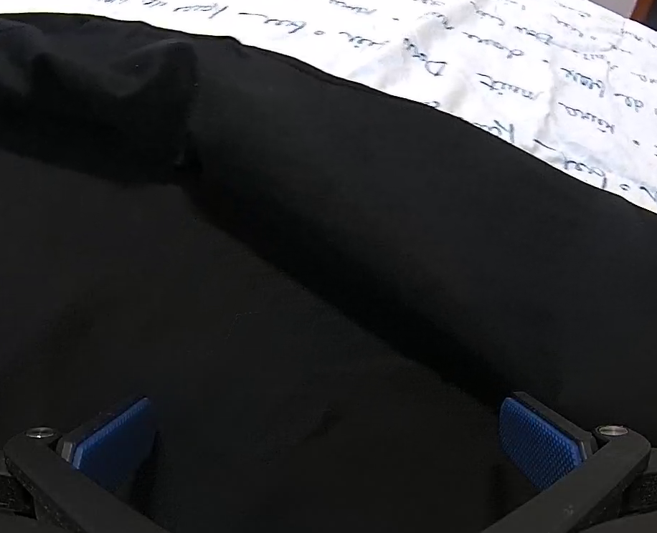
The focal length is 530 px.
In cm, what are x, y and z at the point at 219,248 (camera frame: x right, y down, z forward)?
(-3.7, -0.6, 17.9)

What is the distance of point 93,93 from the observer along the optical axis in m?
0.188

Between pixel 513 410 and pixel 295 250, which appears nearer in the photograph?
pixel 513 410

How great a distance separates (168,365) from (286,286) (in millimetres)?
46

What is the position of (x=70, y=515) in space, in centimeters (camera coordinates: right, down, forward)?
(-3.5, 3.4, 6.2)

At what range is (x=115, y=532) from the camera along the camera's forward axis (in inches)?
2.37

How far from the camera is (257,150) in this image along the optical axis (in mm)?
177

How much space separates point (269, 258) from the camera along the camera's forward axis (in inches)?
7.06

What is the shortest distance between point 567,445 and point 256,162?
12.9cm

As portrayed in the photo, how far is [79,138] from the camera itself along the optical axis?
20.0 cm

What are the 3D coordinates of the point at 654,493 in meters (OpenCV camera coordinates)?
(0.059, 0.041, 0.078)

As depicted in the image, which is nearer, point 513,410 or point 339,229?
point 513,410

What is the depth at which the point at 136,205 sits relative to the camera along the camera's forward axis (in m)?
0.186

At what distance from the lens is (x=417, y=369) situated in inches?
6.38

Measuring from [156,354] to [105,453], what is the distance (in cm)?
5.9

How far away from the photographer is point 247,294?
171mm

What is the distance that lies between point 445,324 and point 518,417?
0.152 feet

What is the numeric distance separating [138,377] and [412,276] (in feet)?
0.283

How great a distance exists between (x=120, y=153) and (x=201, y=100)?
0.040 metres

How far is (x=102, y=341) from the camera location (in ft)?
0.502
